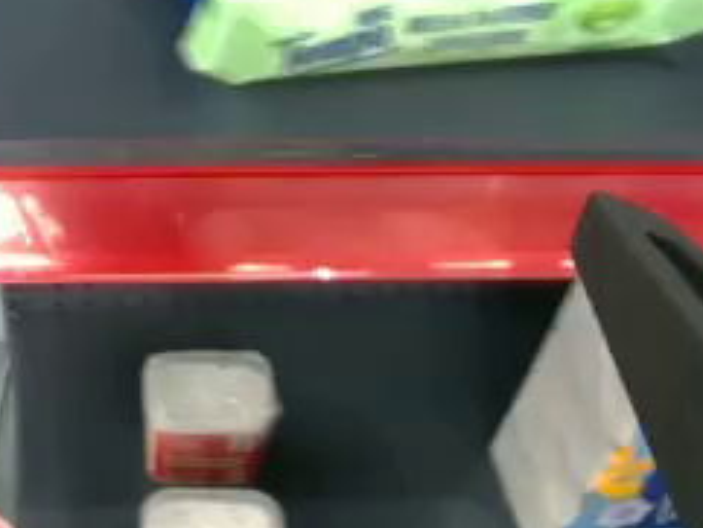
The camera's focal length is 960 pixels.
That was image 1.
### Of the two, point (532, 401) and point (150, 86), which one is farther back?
Point (532, 401)

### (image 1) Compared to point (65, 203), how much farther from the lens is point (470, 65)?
About 64 millimeters

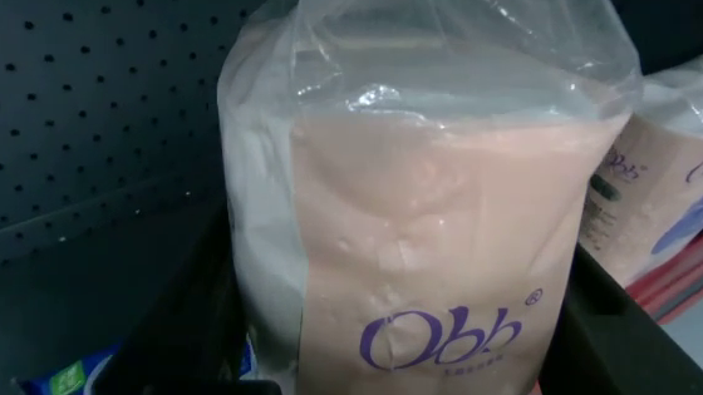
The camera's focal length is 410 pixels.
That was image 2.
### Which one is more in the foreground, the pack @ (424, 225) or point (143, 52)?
The pack @ (424, 225)

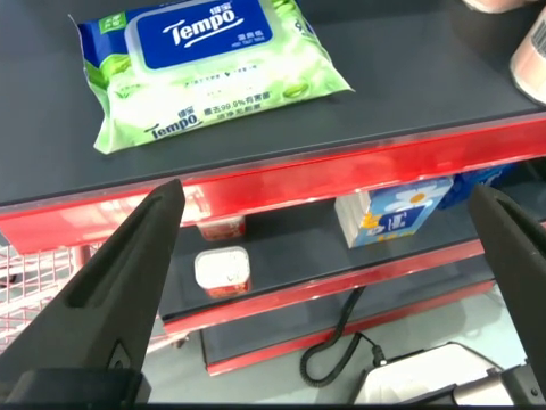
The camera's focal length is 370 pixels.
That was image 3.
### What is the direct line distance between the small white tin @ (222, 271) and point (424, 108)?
About 407 millimeters

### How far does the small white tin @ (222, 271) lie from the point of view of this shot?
About 612 millimeters

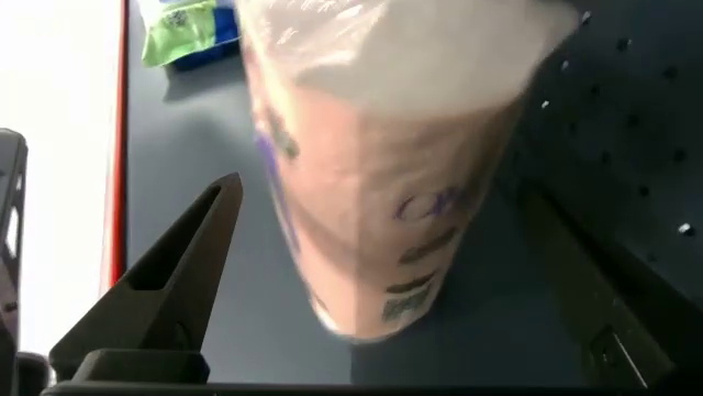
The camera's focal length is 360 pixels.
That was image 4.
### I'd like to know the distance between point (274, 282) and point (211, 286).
About 153 millimeters

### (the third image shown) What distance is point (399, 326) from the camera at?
About 1148 millimeters

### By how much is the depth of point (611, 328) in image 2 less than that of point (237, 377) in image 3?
1022 millimeters

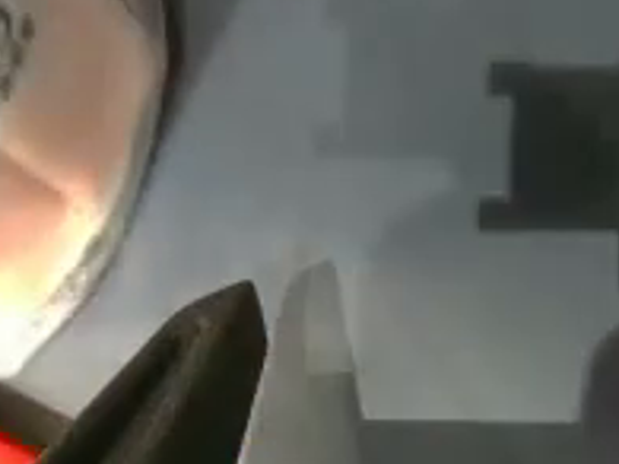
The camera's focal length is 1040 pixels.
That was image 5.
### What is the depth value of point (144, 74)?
About 193 millimeters

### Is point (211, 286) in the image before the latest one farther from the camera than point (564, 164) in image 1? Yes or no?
No

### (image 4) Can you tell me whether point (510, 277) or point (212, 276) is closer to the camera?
Point (212, 276)

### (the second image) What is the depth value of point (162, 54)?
About 353 millimeters

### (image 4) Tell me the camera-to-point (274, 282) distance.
About 248 millimeters

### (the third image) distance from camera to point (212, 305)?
About 670 millimeters

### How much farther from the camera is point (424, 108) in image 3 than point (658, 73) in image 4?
166 millimeters

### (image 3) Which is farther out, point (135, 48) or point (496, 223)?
Point (135, 48)

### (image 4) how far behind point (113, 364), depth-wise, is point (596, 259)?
About 25 millimeters

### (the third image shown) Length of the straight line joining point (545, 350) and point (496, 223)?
About 34 millimeters

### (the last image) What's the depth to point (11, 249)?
About 179 millimeters

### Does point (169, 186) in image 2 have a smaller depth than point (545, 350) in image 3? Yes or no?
No

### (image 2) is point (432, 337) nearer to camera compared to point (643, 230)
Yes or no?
Yes

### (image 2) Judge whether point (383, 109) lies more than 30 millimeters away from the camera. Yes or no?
Yes

